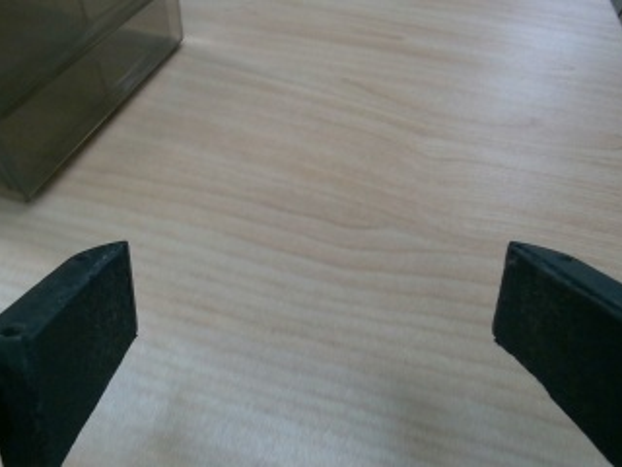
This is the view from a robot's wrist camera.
Can you measure the spot at pixel <181, 244> to the spot at pixel <294, 290>, in cm? Just the number.
4.4
Give me the direct distance from the spot at pixel <405, 41> to the spot at pixel <446, 69>. I need it in cm. Just the number.
3.3
How far apart, point to point, are the spot at pixel <535, 218> and the spot at pixel <430, 78>, in cm? Just the number.
10.0
